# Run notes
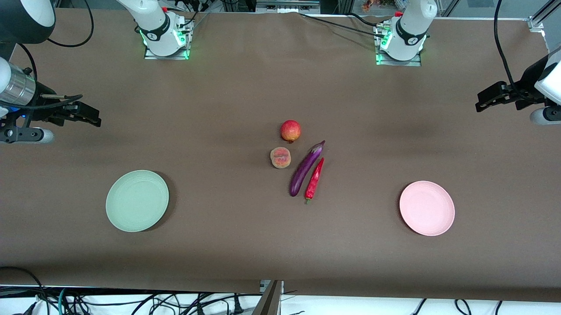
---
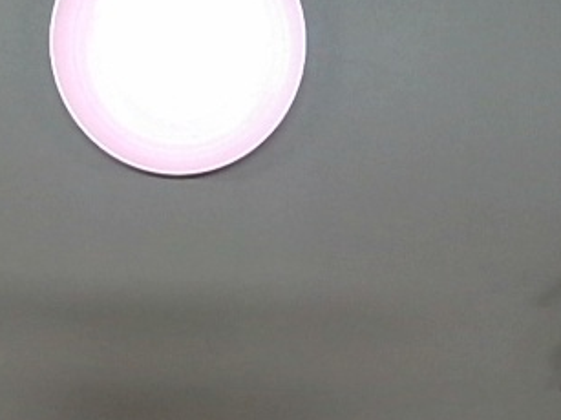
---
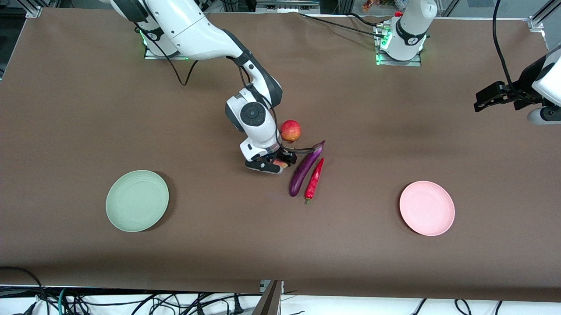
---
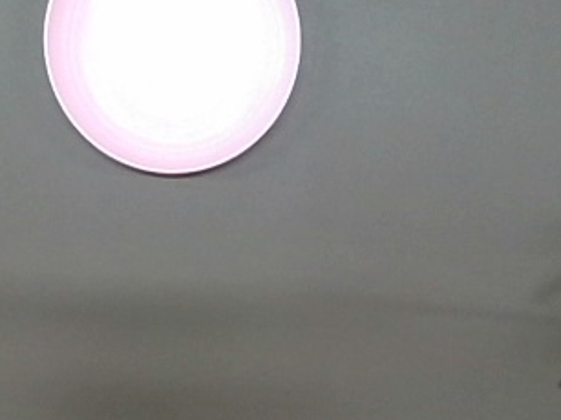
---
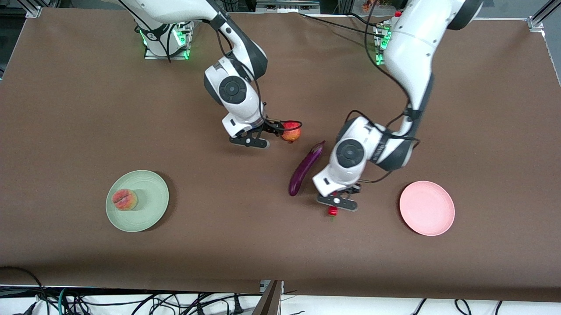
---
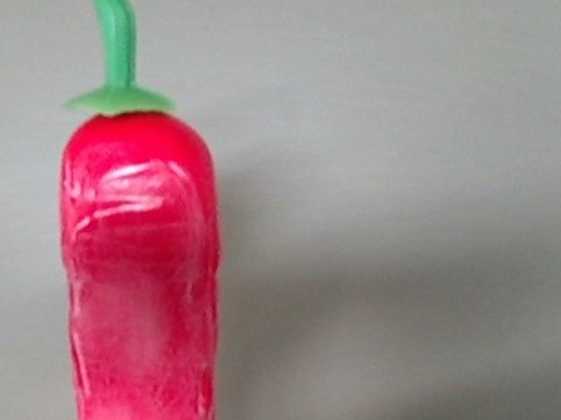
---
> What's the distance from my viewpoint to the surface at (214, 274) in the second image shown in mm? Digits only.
597
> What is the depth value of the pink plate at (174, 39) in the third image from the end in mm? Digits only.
566
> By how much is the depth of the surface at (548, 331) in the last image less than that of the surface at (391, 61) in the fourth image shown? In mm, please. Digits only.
387
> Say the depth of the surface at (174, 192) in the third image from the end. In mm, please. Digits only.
586
